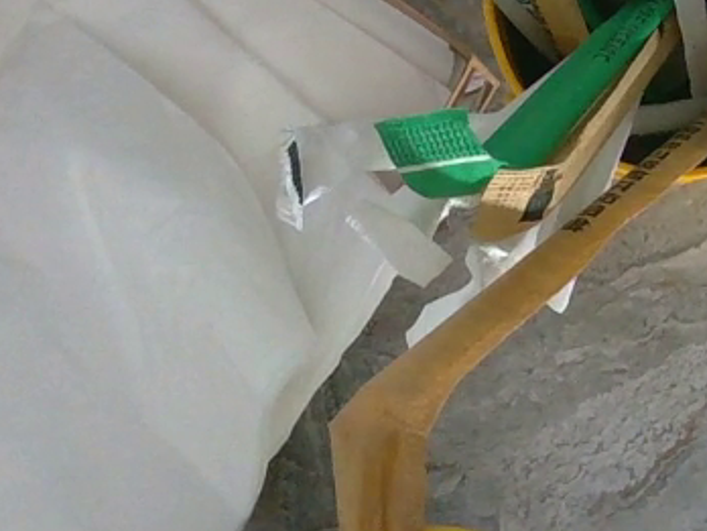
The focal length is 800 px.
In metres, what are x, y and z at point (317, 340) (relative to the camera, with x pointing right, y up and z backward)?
(-0.010, -0.023, -0.241)

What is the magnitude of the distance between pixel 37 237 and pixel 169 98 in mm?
78

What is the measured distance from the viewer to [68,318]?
305 mm

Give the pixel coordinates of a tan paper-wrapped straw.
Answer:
(563, 239)

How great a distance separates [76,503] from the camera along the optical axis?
0.289 metres

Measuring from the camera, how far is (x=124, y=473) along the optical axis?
0.284m

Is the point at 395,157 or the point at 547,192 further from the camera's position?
the point at 547,192

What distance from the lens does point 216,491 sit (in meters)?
0.265

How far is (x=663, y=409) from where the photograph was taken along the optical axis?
287 millimetres

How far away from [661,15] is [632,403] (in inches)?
6.43

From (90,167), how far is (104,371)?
0.074 meters

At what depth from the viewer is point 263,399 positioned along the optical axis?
24.5 cm

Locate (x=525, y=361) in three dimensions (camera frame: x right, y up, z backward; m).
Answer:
(0.066, -0.037, -0.302)

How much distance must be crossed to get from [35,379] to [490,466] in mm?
176

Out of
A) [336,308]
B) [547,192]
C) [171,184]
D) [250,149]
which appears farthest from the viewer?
[250,149]

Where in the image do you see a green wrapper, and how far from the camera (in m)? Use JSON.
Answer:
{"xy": [543, 116], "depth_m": 0.134}

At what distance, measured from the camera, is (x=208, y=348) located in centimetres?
25.7

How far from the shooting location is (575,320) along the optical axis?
29.5 centimetres

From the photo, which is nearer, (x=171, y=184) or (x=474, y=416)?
(x=171, y=184)
